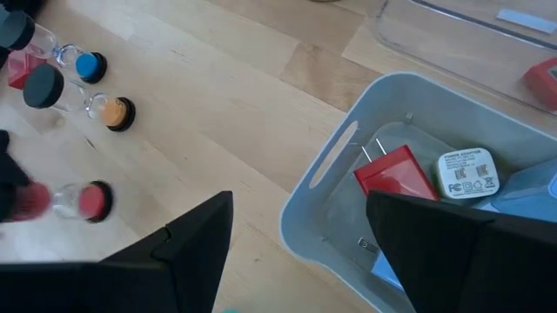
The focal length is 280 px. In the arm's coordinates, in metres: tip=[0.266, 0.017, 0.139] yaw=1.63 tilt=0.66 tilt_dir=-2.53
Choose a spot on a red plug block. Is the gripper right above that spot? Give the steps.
Red plug block: pixel (396, 175)
Where the gripper would land: (354, 207)
Offset right in the image ≈ 0.035 m
Offset up in the image ≈ 0.023 m
Image right, in the arm's axes = (cos(yaw), sin(yaw)) = (cos(1.63), sin(1.63)) = (-0.059, 0.998)
Image up, in the arm's axes = (-sin(yaw), cos(yaw)) = (-0.998, -0.059)
Move = offset right × image right + offset up × image up = 0.035 × (-0.059, 0.998) + 0.023 × (-0.998, -0.059) = (-0.025, 0.034) m
Target = tip + move = (0.266, 0.017) + (-0.025, 0.034) = (0.241, 0.051) m
Length of the move = √((-0.025)² + 0.034²) = 0.042 m
Lined up (within 0.02 m)? 0.042 ≥ 0.02, so no
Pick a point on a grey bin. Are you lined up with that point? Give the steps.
Grey bin: pixel (331, 175)
Where the gripper would land: (354, 207)
Offset right in the image ≈ -0.014 m
Offset up in the image ≈ 0.025 m
Image right, in the arm's axes = (cos(yaw), sin(yaw)) = (cos(1.63), sin(1.63)) = (-0.059, 0.998)
Image up, in the arm's axes = (-sin(yaw), cos(yaw)) = (-0.998, -0.059)
Move = offset right × image right + offset up × image up = -0.014 × (-0.059, 0.998) + 0.025 × (-0.998, -0.059) = (-0.024, -0.015) m
Target = tip + move = (0.266, 0.017) + (-0.024, -0.015) = (0.242, 0.002) m
Length of the move = √((-0.024)² + (-0.015)²) = 0.028 m
Lined up (within 0.02 m)? 0.028 ≥ 0.02, so no
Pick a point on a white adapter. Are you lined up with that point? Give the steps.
White adapter: pixel (466, 170)
Where the gripper would land: (354, 207)
Offset right in the image ≈ 0.078 m
Offset up in the image ≈ 0.022 m
Image right, in the arm's axes = (cos(yaw), sin(yaw)) = (cos(1.63), sin(1.63)) = (-0.059, 0.998)
Image up, in the arm's axes = (-sin(yaw), cos(yaw)) = (-0.998, -0.059)
Move = offset right × image right + offset up × image up = 0.078 × (-0.059, 0.998) + 0.022 × (-0.998, -0.059) = (-0.027, 0.077) m
Target = tip + move = (0.266, 0.017) + (-0.027, 0.077) = (0.239, 0.094) m
Length of the move = √((-0.027)² + 0.077²) = 0.082 m
Lined up (within 0.02 m)? 0.082 ≥ 0.02, so no
